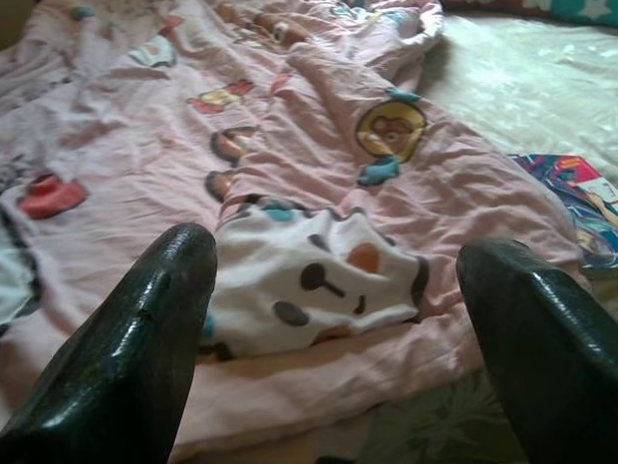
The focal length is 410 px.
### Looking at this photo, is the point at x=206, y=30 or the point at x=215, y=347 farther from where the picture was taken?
The point at x=206, y=30 is farther.

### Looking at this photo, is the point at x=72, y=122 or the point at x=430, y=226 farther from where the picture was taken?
The point at x=72, y=122 is farther.

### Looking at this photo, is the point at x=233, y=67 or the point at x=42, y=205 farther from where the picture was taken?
The point at x=233, y=67 is farther.

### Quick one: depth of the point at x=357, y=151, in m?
Roughly 0.435m from the viewpoint.

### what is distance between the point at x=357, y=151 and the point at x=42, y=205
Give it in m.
0.330m

